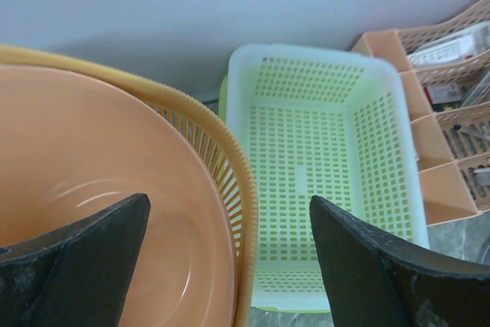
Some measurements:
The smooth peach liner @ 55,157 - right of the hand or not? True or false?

False

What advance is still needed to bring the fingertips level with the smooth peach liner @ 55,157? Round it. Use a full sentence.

The fingertips would draw level with the smooth peach liner @ 55,157 after a forward move of 0.05 m.

